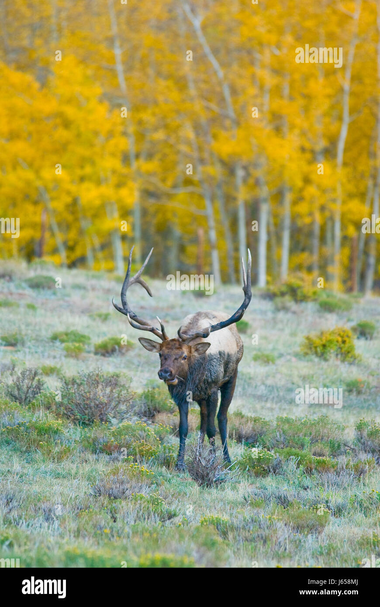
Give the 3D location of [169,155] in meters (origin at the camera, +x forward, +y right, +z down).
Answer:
(61.41, -0.88, -6.40)

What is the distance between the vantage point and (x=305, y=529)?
461 inches

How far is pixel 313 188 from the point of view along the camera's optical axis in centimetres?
4697

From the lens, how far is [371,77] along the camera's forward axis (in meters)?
51.1

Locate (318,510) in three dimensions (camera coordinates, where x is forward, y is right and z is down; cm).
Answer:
(1266, 114, 184)

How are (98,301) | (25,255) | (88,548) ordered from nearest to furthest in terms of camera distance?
(88,548) → (98,301) → (25,255)

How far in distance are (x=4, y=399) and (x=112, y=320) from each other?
13.5 metres

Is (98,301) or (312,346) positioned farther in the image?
(98,301)

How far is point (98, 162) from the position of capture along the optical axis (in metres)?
52.2

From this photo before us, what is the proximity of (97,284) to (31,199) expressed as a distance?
17204 mm

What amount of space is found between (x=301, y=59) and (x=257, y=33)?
1720 mm

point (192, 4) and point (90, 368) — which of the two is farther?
point (192, 4)

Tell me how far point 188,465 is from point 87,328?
14.7m

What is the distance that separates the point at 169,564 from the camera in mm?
9172

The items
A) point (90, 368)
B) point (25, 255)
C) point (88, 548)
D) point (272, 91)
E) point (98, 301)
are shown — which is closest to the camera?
point (88, 548)

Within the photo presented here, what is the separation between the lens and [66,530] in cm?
1062

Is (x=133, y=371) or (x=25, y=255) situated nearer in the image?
(x=133, y=371)

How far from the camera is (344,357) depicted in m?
27.8

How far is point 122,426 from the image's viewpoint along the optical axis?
16.4 metres

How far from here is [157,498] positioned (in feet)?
40.9

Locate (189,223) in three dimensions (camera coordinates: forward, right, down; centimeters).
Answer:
(6391, -3, -360)

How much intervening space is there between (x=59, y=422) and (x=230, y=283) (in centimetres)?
4873

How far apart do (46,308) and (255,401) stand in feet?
35.0
